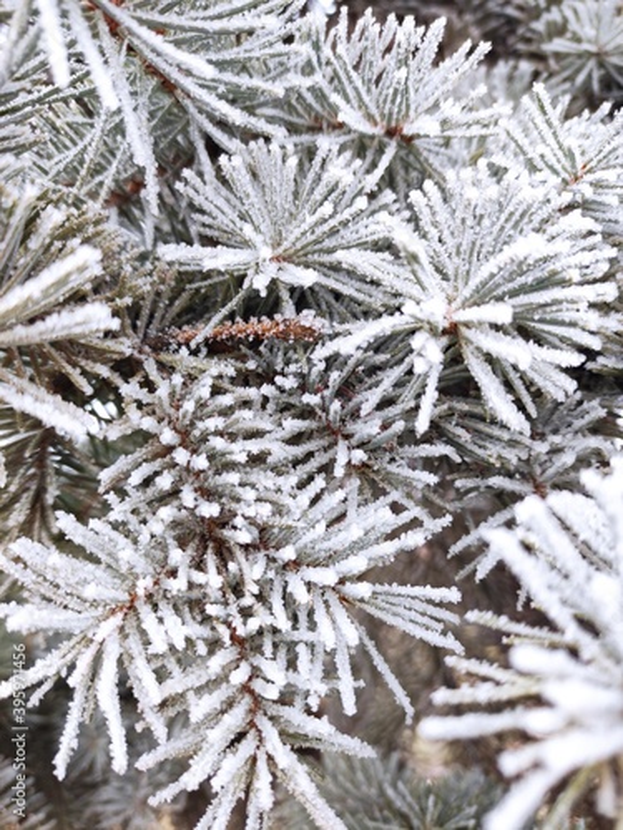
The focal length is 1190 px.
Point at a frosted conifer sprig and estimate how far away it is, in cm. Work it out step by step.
Position in the image: (288, 228)
Edges: (163, 246), (386, 233)
Apparent size = sqrt((386 - 163)^2 + (246 - 233)^2) = 223 px
Real size ≈ 4.8 cm
Distance = focal length * real size / apparent size = 1190 * 4.8 / 223 = 25.6 cm
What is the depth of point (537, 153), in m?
0.258
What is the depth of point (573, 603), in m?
0.179
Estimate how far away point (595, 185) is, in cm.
25.7
